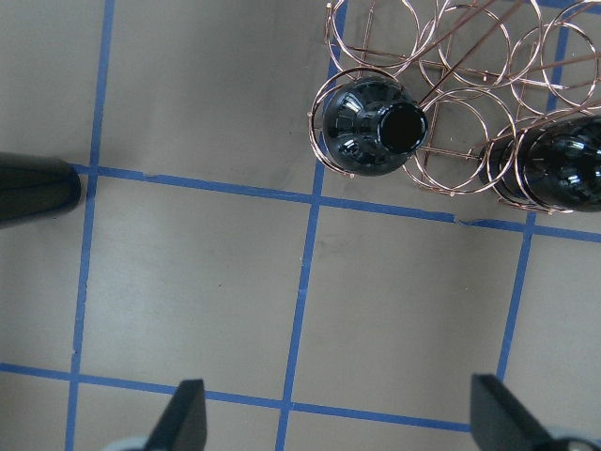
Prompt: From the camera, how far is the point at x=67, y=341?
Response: 496 millimeters

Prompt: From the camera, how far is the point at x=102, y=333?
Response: 495 millimeters

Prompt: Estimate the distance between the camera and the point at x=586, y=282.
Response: 487 millimeters

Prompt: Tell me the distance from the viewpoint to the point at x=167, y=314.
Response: 492 millimeters

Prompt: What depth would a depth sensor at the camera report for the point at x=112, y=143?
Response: 474 millimeters

